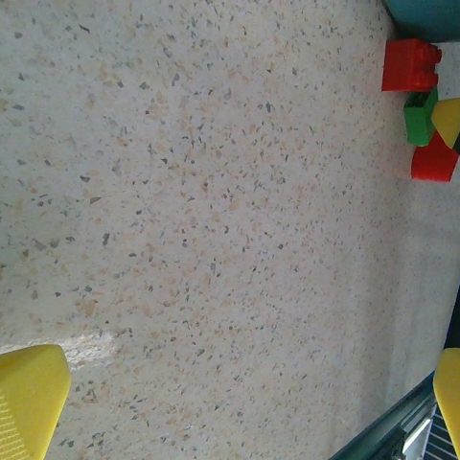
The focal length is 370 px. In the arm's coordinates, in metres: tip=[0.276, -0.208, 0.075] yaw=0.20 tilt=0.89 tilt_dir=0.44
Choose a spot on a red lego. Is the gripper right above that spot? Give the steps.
Red lego: pixel (410, 65)
Where the gripper would land: (113, 292)
Error right in the image: about 0.212 m
Error up in the image: about 0.093 m
Image right, in the arm's axes = (cos(yaw), sin(yaw)) = (cos(0.20), sin(0.20)) = (0.980, 0.199)
Image up, in the arm's axes = (-sin(yaw), cos(yaw)) = (-0.199, 0.980)
Move = error right * image right + error up * image up = 0.212 * (0.980, 0.199) + 0.093 * (-0.199, 0.980) = (0.189, 0.133) m
Target = tip + move = (0.276, -0.208) + (0.189, 0.133) = (0.465, -0.075) m
Distance to move = sqrt(0.189^2 + 0.133^2) = 0.231 m
Lined up (within 0.02 m)? 0.231 >= 0.02, so no
